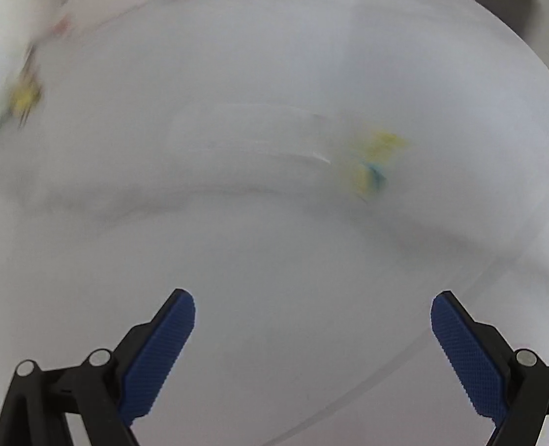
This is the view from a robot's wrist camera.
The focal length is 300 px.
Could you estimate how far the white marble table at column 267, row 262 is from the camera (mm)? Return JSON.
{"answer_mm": 231}
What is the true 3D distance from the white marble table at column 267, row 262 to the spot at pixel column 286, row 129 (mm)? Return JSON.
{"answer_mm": 132}
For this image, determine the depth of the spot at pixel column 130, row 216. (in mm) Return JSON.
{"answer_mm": 254}
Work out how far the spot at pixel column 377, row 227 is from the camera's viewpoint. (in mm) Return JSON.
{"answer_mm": 238}
